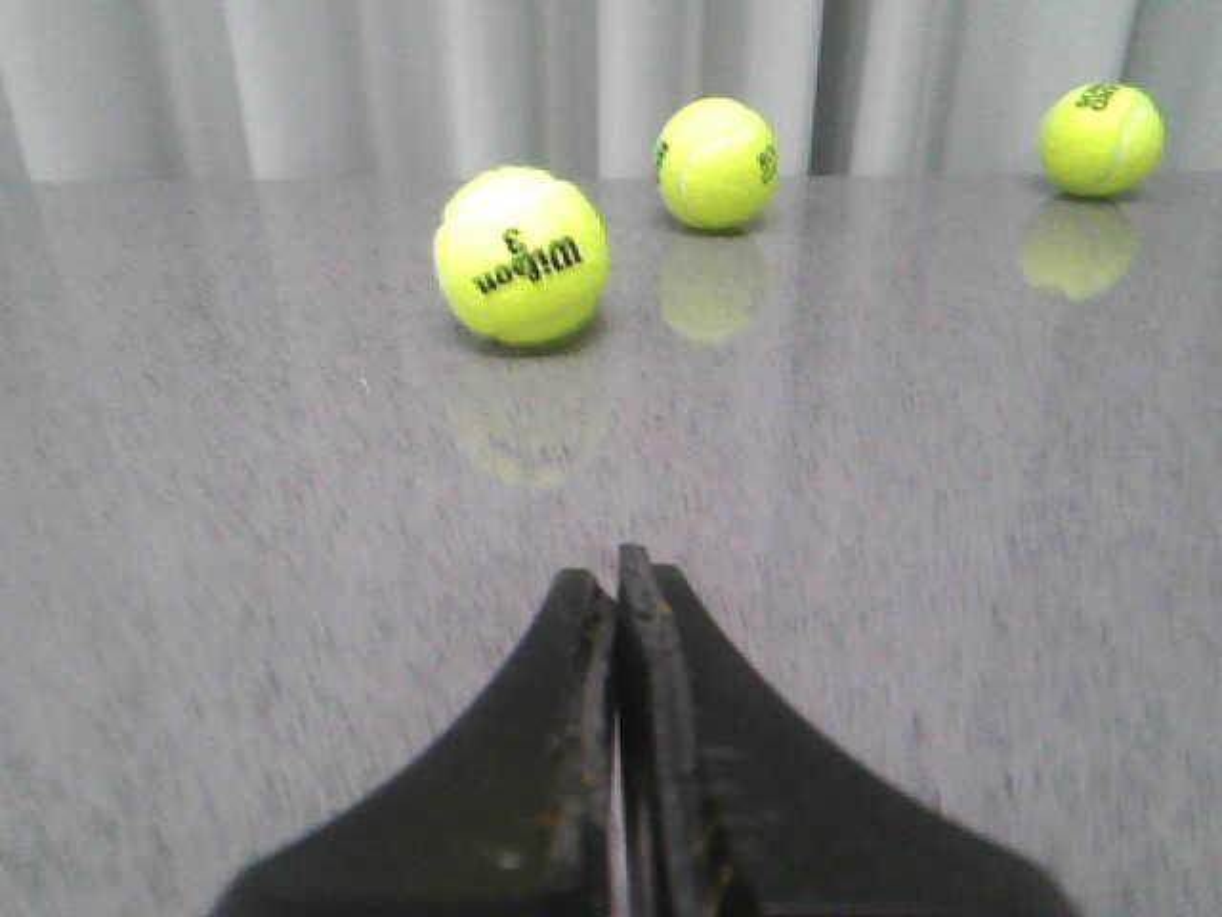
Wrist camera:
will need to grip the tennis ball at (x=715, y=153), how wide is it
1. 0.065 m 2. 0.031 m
1.
